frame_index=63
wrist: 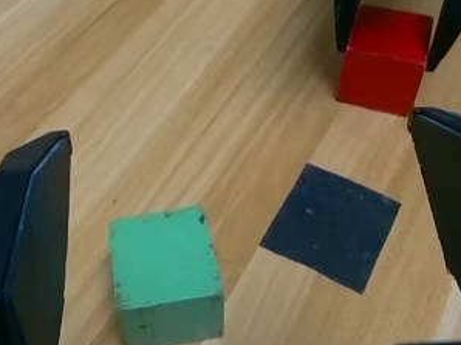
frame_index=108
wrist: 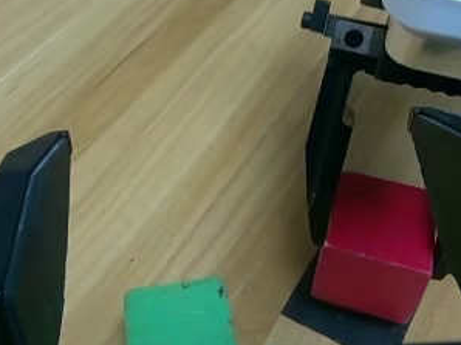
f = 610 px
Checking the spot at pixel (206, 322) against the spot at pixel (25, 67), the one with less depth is the spot at pixel (206, 322).
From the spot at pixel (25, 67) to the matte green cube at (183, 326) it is 8 inches.
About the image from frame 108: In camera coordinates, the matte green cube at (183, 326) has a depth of 9 inches.
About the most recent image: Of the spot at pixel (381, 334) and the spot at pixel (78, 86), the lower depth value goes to the spot at pixel (381, 334).
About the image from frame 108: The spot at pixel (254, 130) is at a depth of 14 inches.
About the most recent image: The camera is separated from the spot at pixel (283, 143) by 13 inches.
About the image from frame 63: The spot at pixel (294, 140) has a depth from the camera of 13 inches.
